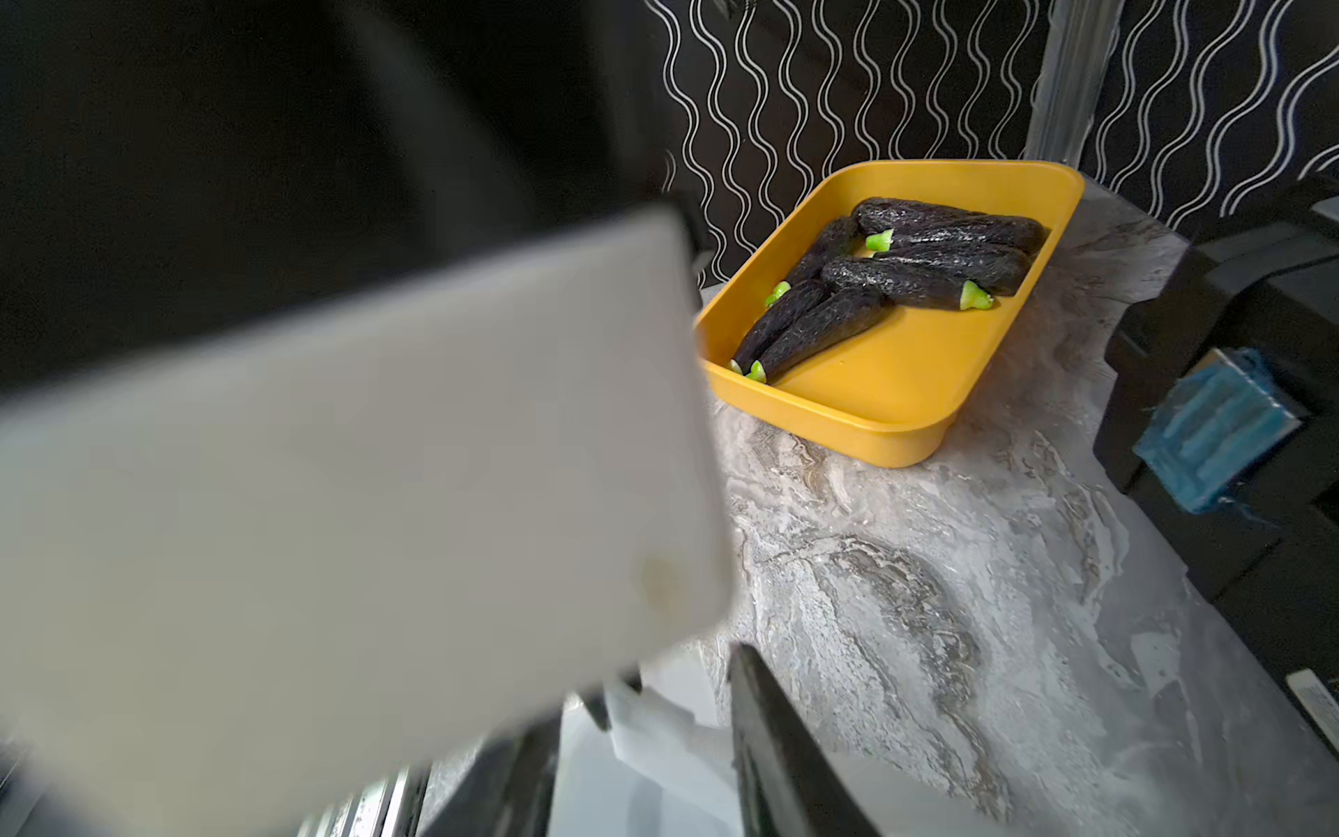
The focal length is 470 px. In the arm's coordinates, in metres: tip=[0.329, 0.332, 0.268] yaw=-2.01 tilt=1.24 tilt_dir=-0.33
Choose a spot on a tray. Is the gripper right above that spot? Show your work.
Tray: at (892, 429)
Spot straight below the gripper: (774, 817)
Error right in the picture ~ 0.124 m
Error up in the picture ~ 0.200 m
Picture right, in the arm's axes = (cos(yaw), sin(yaw)) = (cos(-2.01), sin(-2.01)) = (-0.425, -0.905)
Picture up, in the arm's axes = (-sin(yaw), cos(yaw)) = (0.905, -0.425)
Move = error right * picture right + error up * picture up = 0.124 * (-0.425, -0.905) + 0.200 * (0.905, -0.425) = (0.128, -0.197) m
New position = tip + move = (0.329, 0.332) + (0.128, -0.197) = (0.457, 0.135) m
Distance to move = sqrt(0.128**2 + (-0.197)**2) = 0.235 m
Lined up (within 0.02 m)? 0.235 >= 0.02, so no
